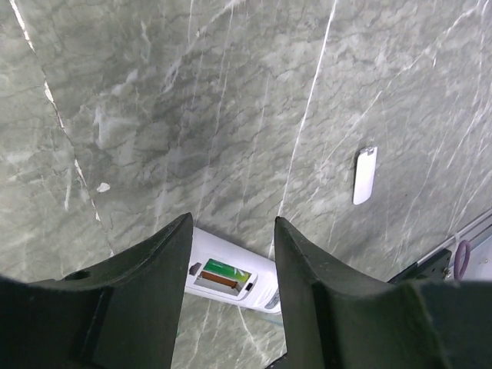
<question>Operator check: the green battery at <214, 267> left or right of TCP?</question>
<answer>left</answer>
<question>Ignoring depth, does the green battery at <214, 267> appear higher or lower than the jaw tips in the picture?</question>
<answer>lower</answer>
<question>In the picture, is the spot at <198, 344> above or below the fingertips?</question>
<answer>below</answer>
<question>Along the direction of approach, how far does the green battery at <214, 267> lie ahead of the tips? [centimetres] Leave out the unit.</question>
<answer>1.1</answer>
